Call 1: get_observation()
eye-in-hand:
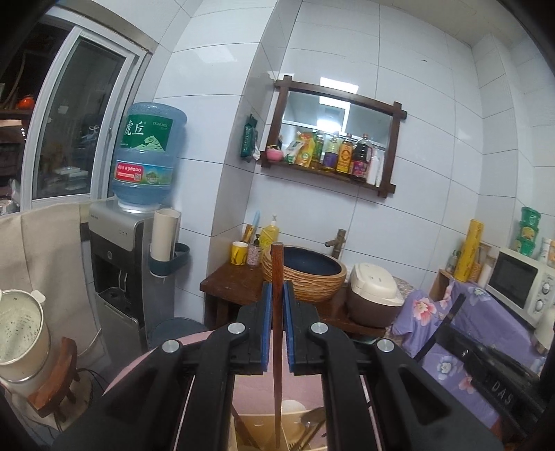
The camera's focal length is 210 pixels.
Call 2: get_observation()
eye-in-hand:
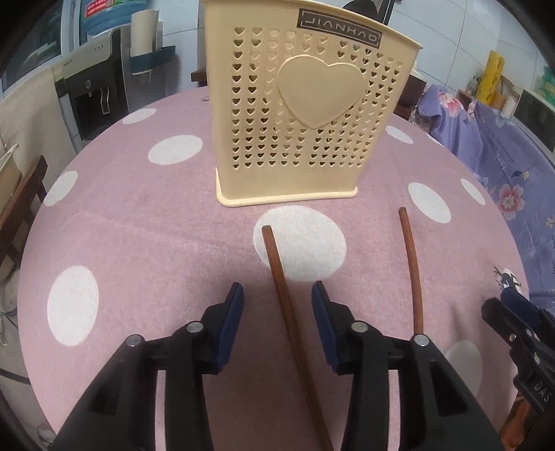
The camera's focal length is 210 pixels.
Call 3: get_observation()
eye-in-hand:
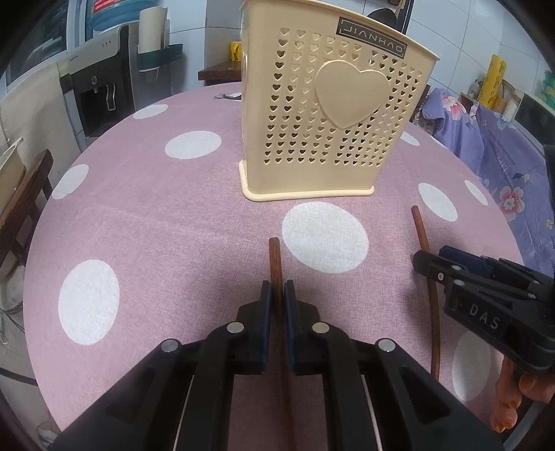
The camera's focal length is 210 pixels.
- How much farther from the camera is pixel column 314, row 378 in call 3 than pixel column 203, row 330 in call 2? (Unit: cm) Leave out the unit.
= 2.6
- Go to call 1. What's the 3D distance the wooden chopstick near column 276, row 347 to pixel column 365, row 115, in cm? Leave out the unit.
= 127.3
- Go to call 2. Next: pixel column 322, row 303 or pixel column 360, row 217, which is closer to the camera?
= pixel column 322, row 303
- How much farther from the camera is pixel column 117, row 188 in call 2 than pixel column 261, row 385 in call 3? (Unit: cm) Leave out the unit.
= 8.0
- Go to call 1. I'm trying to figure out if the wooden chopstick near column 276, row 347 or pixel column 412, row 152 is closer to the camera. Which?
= wooden chopstick near column 276, row 347
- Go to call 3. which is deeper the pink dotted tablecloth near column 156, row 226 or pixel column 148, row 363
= pink dotted tablecloth near column 156, row 226
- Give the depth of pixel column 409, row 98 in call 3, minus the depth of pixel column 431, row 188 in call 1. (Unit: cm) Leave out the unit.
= -89.7
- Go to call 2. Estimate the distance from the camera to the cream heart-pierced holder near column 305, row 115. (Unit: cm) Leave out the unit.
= 11.9
